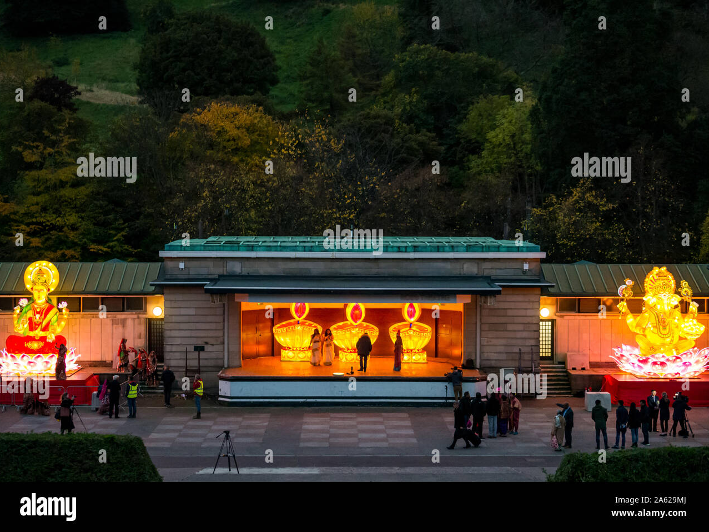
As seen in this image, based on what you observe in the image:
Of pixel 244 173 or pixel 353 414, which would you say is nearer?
pixel 353 414

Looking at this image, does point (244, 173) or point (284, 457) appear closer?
point (284, 457)

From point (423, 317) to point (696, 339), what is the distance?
11610 millimetres

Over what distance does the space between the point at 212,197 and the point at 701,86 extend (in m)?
42.5

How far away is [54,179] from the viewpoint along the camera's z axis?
213ft

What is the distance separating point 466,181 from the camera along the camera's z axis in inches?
2961

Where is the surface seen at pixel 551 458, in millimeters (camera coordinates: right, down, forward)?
(5999, 5872, 28962)

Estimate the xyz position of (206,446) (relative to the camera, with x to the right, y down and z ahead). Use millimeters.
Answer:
(-4689, 5716, 29993)

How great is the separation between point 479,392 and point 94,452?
15.5 m

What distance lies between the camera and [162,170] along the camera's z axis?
233 feet

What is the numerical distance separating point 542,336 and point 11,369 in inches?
856

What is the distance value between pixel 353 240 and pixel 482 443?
12.1m

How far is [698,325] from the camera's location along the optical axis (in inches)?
1446

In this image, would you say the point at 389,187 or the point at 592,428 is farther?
the point at 389,187

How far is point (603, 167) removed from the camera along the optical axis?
65.0m

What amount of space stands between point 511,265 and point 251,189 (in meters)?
25.9

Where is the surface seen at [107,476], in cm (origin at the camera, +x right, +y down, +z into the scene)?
(-553, 470, 2121)

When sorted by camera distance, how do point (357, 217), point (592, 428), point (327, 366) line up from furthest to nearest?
1. point (357, 217)
2. point (327, 366)
3. point (592, 428)

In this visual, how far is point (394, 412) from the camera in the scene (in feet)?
116

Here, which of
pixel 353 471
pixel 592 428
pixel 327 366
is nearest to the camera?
pixel 353 471

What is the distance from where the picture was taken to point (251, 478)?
26027mm

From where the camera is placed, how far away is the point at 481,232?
65450mm

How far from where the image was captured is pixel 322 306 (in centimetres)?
4140
